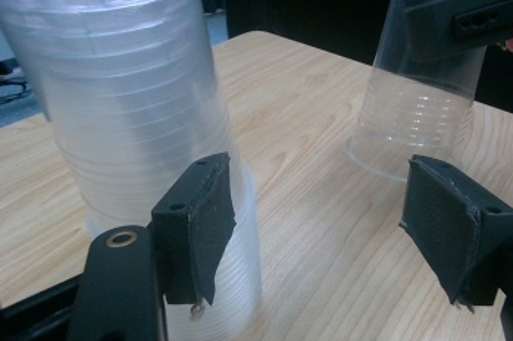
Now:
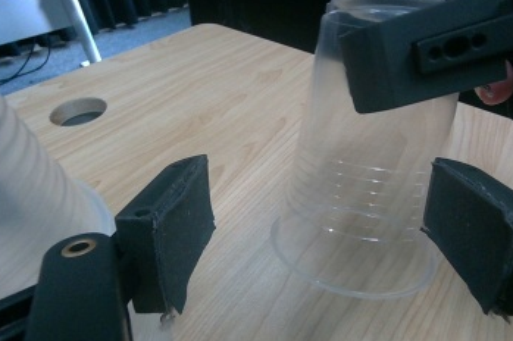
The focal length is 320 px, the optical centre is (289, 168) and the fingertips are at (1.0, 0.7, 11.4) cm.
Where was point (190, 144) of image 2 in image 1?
[254, 135]
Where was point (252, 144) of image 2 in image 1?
[307, 136]
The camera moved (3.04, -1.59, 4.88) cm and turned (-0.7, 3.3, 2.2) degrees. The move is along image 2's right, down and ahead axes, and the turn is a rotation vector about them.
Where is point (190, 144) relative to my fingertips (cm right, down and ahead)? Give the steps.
Same point in image 1: (254, 135)
Lens distortion: small
Corrected for the turn = (254, 135) rotated by (0.7, -3.3, -2.2) degrees = (234, 132)
Shift in x = 234 - 190 = 44 px
Pixels from centre = 234 - 289 = -55 px
Depth = (focal length · move right - pixels from centre · move ahead) / shift = (320 · 3.04 - (-55) · 4.88) / 44 = (972.8 - (-268.4)) / 44 = 1241.2 / 44 = 28.2 cm
Right of the camera = (x - centre x) · depth / focal length = (190 - 289) · 28.2 / 320 = -8.7 cm
Down from the camera = (y - centre y) · depth / focal length = (144 - 168) · 28.2 / 320 = -2.1 cm
Offset = (right, down, depth) - fingertips = (-8.7, -2.1, 28.2) - (1.0, 0.7, 11.4) = (-9.7, -2.8, 16.8) cm
Would closing now pinch that exact spot? no
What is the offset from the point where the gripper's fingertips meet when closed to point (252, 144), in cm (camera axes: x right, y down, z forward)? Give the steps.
Same point in image 1: (307, 136)
Lens distortion: small
Corrected for the turn = (307, 136) rotated by (0.7, -3.3, -2.2) degrees = (287, 132)
Shift in x = 287 - 252 = 35 px
Pixels from centre = 287 - 289 = -2 px
Depth = (focal length · move right - pixels from centre · move ahead) / shift = (320 · 3.04 - (-2) · 4.88) / 35 = (972.8 - (-9.76)) / 35 = 982.56 / 35 = 28.1 cm
Right of the camera = (x - centre x) · depth / focal length = (252 - 289) · 28.1 / 320 = -3.2 cm
Down from the camera = (y - centre y) · depth / focal length = (144 - 168) · 28.1 / 320 = -2.1 cm
Offset = (right, down, depth) - fingertips = (-3.2, -2.1, 28.1) - (1.0, 0.7, 11.4) = (-4.2, -2.8, 16.7) cm
Would closing now pinch that exact spot? no
